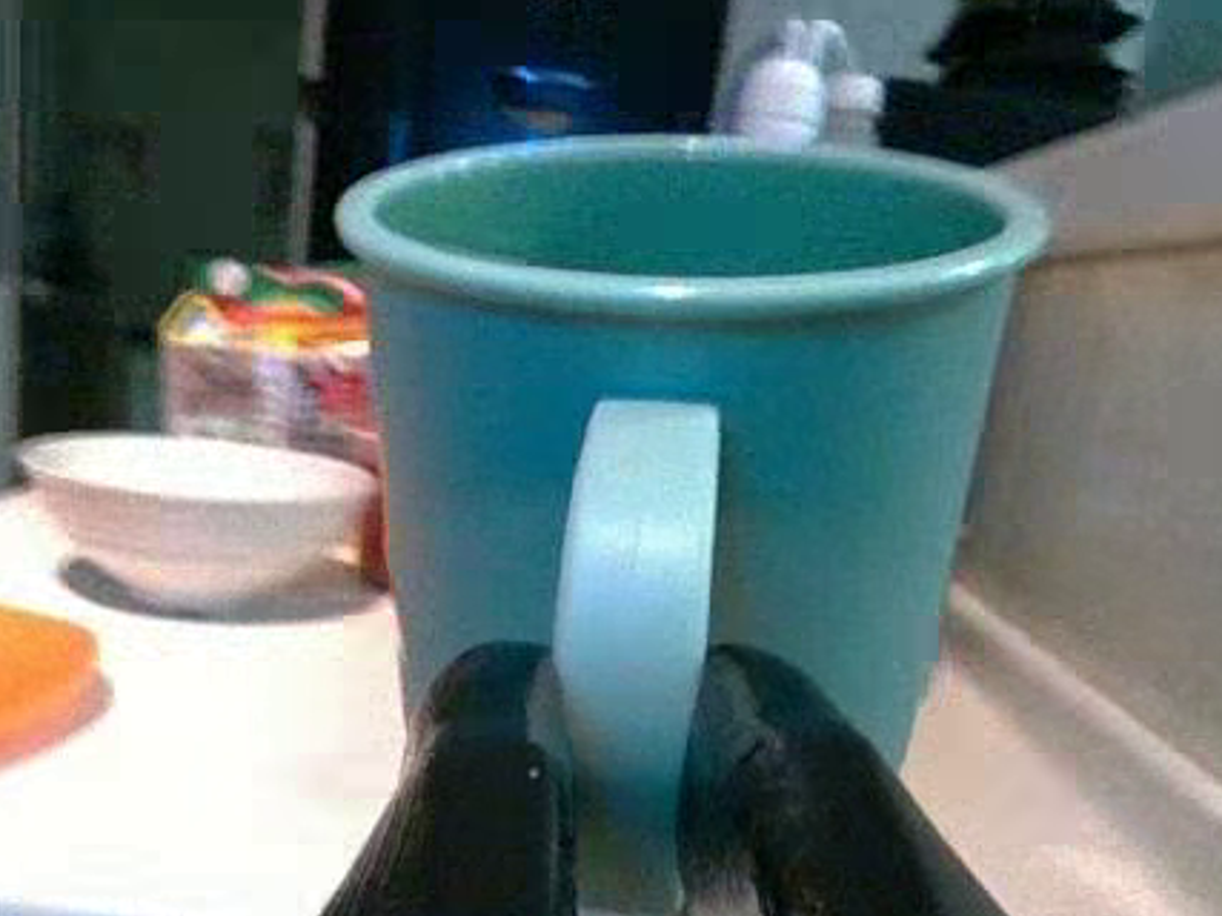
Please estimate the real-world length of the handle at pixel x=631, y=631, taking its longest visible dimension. 4.5 centimetres
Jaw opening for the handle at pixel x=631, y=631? 1.1 centimetres
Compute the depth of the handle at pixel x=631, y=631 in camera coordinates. 8.9 centimetres
